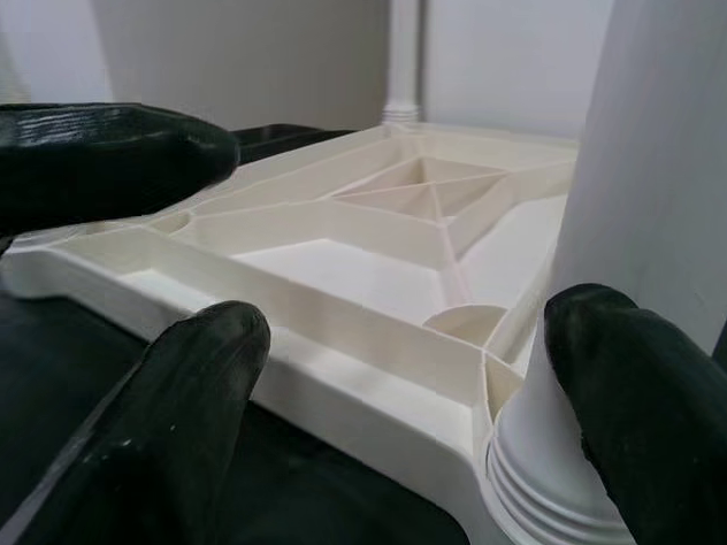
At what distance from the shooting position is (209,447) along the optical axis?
0.232 feet

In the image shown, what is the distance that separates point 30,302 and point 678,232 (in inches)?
12.55

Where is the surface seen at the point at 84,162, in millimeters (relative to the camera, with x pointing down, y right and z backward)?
(-20, -51, -83)

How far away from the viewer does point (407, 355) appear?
15.8 centimetres

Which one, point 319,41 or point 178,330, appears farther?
point 319,41

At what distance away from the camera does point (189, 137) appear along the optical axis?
0.093 metres

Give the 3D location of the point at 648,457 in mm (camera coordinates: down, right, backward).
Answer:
(26, 41, -66)

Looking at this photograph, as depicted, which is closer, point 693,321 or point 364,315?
point 693,321

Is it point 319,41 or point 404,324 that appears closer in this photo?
point 404,324

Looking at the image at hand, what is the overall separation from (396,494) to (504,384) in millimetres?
55

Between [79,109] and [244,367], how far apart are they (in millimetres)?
58

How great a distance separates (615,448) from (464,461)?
6.4 centimetres

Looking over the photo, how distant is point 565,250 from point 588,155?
0.064 ft

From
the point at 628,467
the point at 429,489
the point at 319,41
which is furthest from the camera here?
the point at 319,41

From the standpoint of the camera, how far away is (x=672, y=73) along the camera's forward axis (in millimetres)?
74

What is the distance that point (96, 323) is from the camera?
252 mm

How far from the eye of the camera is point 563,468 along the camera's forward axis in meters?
0.094

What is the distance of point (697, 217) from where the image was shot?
0.265 ft

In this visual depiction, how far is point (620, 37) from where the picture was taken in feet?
0.260

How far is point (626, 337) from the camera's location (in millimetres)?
74

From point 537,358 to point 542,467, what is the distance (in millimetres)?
22

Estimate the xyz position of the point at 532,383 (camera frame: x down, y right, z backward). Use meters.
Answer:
(0.024, 0.036, -0.100)

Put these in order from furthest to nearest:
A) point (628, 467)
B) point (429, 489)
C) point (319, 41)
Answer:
point (319, 41) > point (429, 489) > point (628, 467)
